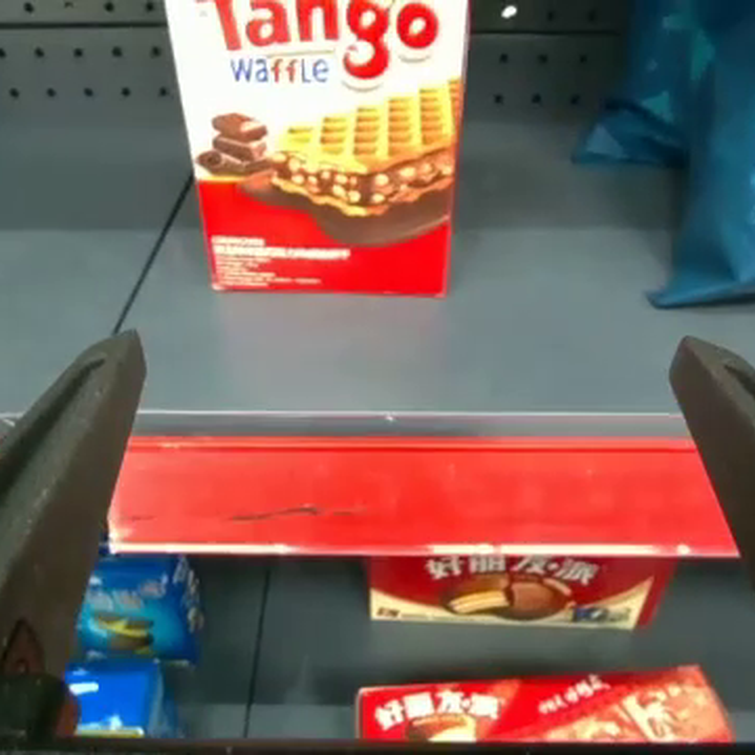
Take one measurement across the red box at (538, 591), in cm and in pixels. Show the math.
Actual size ≈ 25.6 cm
Edges: (369, 587), (658, 594)
Apparent size = √((658 − 369)² + (594 − 587)²) = 289 px
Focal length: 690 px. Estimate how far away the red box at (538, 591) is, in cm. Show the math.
Distance from the camera = focal length × actual size / apparent size = 690 × 25.6 / 289 = 61.1 cm
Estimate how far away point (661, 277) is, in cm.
30.8
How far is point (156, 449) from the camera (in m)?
0.23
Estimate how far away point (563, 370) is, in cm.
25.8
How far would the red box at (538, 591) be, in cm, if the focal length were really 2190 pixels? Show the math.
Distance from the camera = focal length × actual size / apparent size = 2190 × 25.6 / 289 = 194.0 cm
